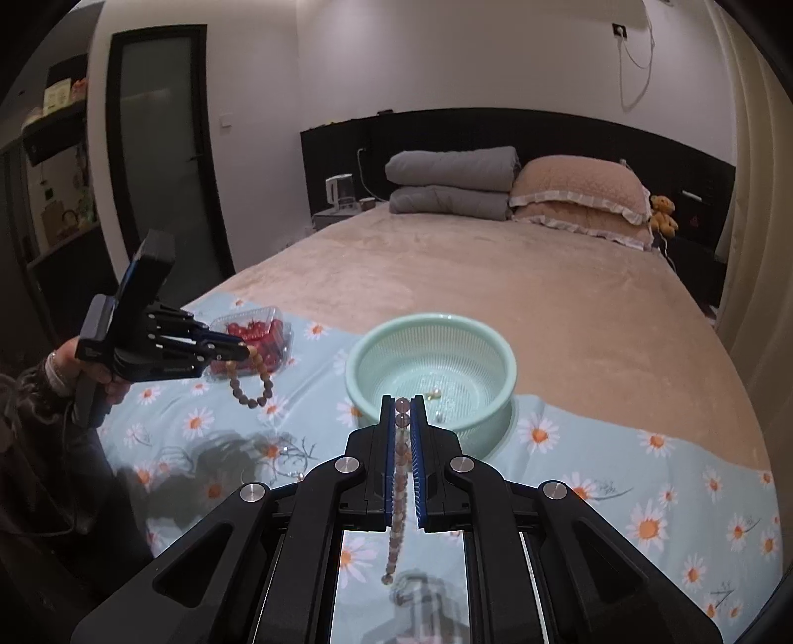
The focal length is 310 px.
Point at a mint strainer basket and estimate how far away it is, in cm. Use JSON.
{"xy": [452, 356], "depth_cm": 45.8}
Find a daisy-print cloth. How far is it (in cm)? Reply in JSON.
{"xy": [183, 444], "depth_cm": 34.9}
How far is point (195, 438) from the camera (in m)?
0.358
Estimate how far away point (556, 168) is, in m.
1.094
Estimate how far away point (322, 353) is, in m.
0.509
